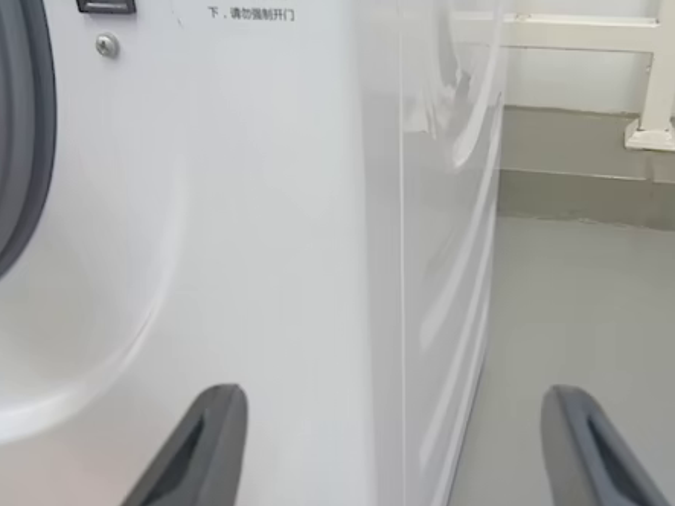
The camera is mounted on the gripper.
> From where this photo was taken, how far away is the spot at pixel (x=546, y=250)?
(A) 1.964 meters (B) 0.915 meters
B
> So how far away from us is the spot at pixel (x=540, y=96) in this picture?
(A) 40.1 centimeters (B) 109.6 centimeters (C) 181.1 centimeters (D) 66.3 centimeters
B
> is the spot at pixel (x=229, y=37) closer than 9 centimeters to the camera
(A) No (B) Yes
A
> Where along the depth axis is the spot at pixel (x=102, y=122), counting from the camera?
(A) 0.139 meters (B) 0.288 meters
B
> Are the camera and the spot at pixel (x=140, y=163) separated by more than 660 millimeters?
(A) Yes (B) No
B
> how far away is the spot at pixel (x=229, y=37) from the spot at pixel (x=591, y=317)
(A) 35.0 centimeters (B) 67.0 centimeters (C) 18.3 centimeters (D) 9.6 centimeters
B
